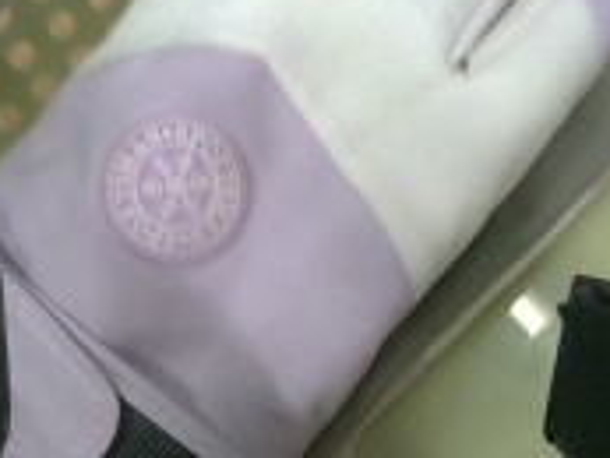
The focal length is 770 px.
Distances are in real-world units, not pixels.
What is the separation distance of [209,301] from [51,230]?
3.6 centimetres

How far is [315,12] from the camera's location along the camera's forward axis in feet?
0.552

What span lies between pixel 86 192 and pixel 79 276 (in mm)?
18

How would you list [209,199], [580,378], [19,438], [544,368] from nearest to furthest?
[580,378], [19,438], [209,199], [544,368]

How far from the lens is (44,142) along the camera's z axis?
0.548 feet

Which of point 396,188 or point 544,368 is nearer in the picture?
point 396,188

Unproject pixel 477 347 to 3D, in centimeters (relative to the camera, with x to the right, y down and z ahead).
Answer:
(4.3, 3.0, 19.9)

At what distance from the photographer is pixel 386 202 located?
15.2cm

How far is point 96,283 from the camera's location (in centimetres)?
14.6

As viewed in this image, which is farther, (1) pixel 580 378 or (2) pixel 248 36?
(2) pixel 248 36

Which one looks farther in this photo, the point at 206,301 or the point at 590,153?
the point at 590,153

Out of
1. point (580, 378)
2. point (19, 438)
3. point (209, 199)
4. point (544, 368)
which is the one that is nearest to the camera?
point (580, 378)

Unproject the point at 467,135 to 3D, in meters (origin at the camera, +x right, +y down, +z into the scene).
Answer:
(0.031, -0.018, 0.159)

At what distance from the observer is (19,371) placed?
13.7 cm

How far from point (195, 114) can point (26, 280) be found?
48mm

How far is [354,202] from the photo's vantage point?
0.499ft

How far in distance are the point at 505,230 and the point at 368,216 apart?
6.0cm

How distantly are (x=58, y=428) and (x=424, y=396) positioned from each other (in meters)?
0.097

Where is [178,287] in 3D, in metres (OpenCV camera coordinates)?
(-0.025, 0.011, 0.149)

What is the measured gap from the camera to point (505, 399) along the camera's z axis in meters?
0.193

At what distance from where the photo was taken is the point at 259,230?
15.4 centimetres

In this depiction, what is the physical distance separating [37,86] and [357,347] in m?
0.143

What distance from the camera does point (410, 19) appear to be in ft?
0.551
